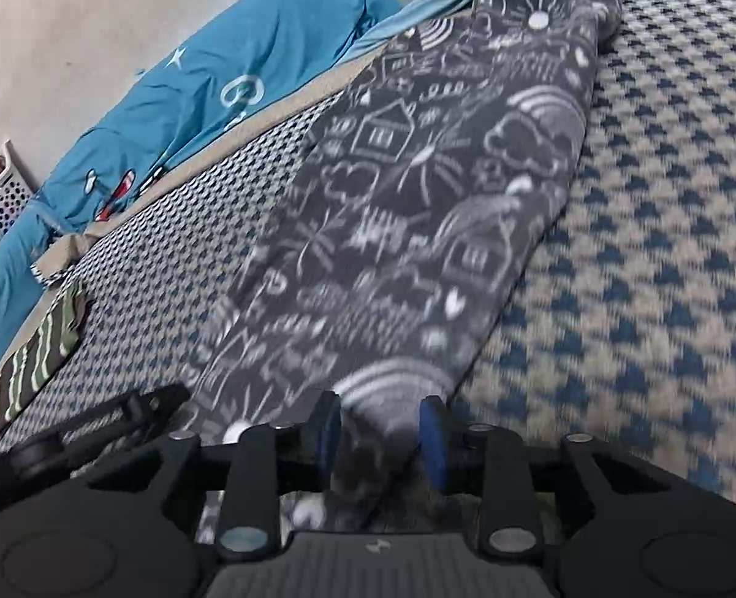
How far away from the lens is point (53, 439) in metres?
0.182

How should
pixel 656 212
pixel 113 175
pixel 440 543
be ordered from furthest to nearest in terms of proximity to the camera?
pixel 113 175 → pixel 656 212 → pixel 440 543

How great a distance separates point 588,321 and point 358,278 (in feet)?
0.370

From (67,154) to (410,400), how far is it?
0.929 metres

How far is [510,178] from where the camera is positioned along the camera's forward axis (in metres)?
0.213

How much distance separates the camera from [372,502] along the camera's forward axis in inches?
6.29

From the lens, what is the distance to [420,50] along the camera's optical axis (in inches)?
12.42

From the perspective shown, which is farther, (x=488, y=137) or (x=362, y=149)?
(x=362, y=149)

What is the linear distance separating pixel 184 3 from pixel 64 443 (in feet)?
2.239

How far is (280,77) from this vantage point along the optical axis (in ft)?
1.823

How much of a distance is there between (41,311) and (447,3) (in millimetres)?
850

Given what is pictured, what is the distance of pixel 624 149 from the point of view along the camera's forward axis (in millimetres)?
216

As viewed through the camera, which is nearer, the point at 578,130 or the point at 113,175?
the point at 578,130

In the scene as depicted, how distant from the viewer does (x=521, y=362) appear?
7.10 inches

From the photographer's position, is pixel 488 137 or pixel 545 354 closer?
pixel 545 354

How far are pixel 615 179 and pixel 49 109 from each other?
3.403ft

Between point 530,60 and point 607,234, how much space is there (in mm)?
117

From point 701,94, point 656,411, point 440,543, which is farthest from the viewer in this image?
point 701,94

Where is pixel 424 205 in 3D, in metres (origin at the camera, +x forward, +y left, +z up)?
(0.230, -0.029, 0.048)

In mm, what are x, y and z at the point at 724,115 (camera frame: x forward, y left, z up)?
(185, -202, 105)

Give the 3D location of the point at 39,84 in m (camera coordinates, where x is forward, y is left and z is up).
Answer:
(0.701, 0.694, 0.450)

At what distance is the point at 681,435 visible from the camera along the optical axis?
0.123m

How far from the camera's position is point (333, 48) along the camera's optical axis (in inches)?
20.17
